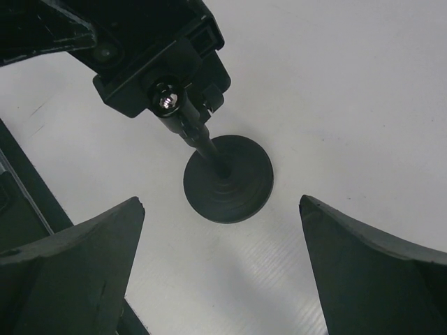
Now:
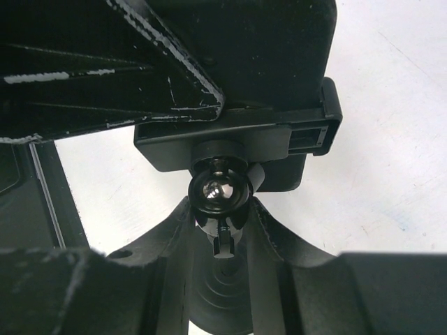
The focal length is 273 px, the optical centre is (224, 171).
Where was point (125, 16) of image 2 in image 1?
out of view
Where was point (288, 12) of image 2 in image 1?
out of view
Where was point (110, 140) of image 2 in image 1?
[78, 148]
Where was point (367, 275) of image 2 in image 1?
on the gripper
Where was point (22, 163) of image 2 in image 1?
[8, 189]
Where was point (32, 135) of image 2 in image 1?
moved
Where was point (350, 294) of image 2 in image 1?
on the gripper
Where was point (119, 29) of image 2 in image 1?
out of view
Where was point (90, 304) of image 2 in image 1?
on the gripper
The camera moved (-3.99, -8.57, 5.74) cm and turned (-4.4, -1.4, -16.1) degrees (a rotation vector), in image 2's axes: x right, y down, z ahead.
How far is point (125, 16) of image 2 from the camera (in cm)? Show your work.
Match in image 1: out of view, so can't triangulate
Estimated depth ≈ 7.5 cm
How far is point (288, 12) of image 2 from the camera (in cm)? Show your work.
Match in image 1: out of view, so can't triangulate
Estimated depth ≈ 8.3 cm
